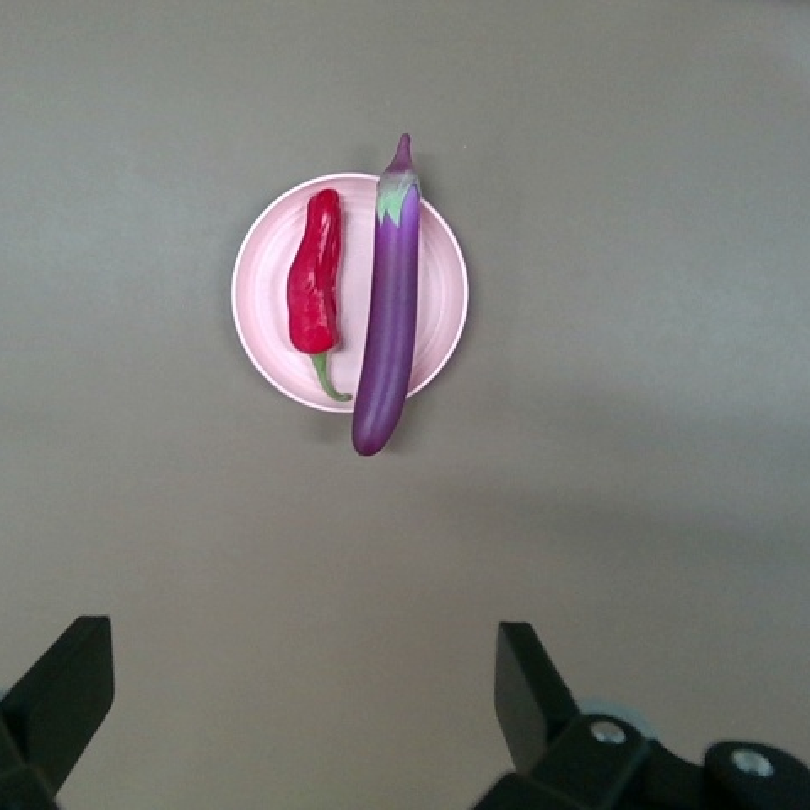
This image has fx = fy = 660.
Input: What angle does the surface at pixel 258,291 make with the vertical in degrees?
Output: 73
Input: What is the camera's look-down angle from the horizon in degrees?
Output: 82
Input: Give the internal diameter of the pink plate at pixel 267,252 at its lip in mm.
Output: 189
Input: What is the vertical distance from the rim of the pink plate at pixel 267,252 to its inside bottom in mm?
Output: 20
